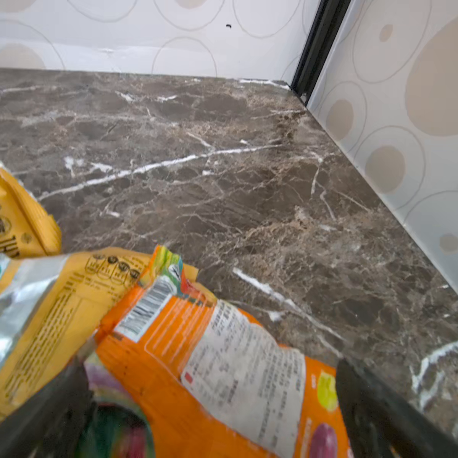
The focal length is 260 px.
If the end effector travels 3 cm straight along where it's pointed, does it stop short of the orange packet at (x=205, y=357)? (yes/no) No.
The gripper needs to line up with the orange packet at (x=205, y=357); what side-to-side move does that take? 0.4 cm to the left.
